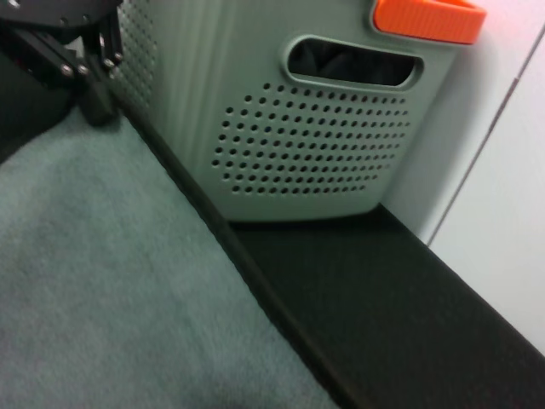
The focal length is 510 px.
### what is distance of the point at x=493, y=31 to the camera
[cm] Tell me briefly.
That's 41.3cm.

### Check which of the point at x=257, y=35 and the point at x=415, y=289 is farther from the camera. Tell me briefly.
The point at x=415, y=289 is further away.

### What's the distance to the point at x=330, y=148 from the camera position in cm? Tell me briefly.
Roughly 39.3cm from the viewpoint.

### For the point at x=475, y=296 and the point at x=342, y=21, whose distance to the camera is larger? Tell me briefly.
The point at x=475, y=296.

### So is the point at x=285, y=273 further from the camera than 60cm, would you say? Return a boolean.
false

